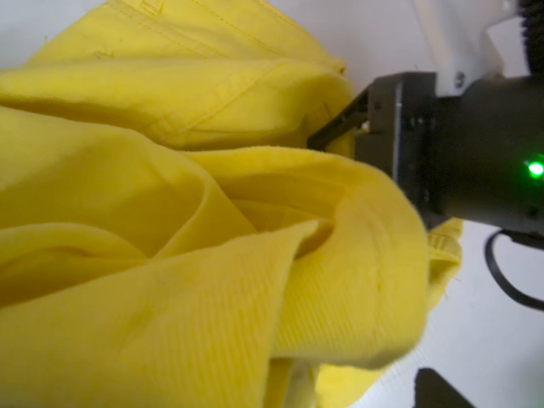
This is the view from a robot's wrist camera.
- estimated depth of the surface at (234, 82): 185 millimeters.
- the surface at (136, 56) depth from viewpoint: 226 millimeters.
- the surface at (378, 119) range from camera: 115 millimeters.
- range to the surface at (4, 4): 238 millimeters.
- measured depth of the surface at (456, 301): 215 millimeters.
- the surface at (4, 4) to the surface at (52, 8) dist: 33 millimeters.
- 3D dist the surface at (136, 56) to the surface at (378, 119): 196 millimeters.
- the surface at (234, 82)–the surface at (36, 35) distance: 171 millimeters.
